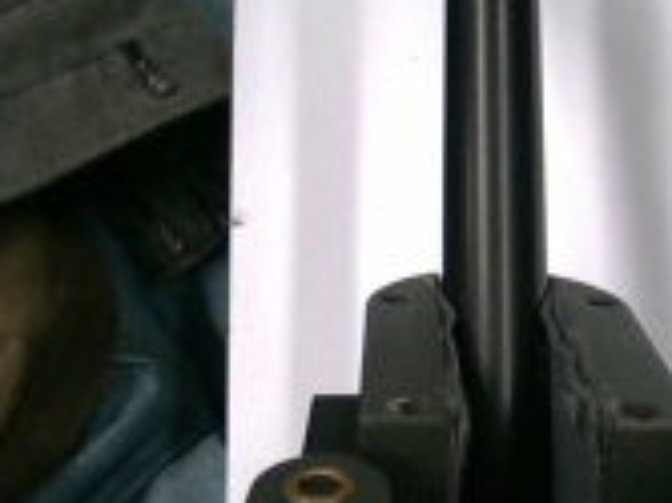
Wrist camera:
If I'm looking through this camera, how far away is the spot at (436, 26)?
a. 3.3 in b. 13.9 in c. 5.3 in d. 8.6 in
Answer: d. 8.6 in
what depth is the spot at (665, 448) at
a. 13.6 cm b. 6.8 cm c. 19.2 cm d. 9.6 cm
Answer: b. 6.8 cm
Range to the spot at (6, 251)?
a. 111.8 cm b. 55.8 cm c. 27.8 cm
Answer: c. 27.8 cm
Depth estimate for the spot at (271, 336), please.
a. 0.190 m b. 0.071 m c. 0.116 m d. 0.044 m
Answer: a. 0.190 m
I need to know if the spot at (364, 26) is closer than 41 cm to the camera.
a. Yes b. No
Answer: a. Yes
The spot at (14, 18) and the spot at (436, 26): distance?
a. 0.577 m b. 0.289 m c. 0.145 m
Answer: c. 0.145 m
